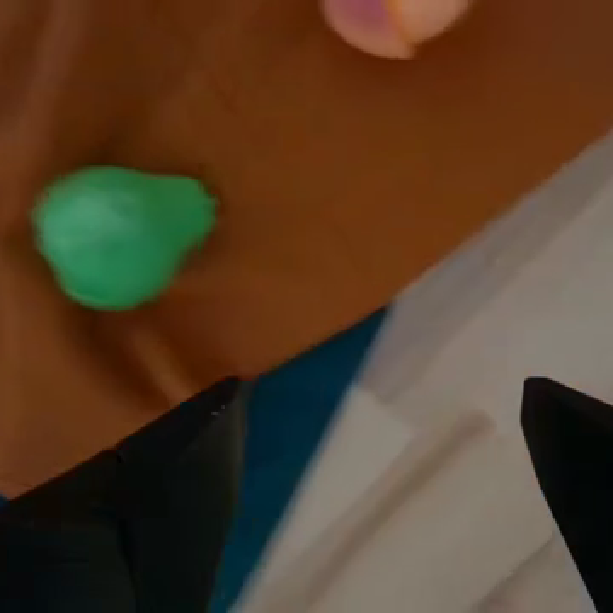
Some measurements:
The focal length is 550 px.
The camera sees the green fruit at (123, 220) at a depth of 18 cm.
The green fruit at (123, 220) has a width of 6 cm.
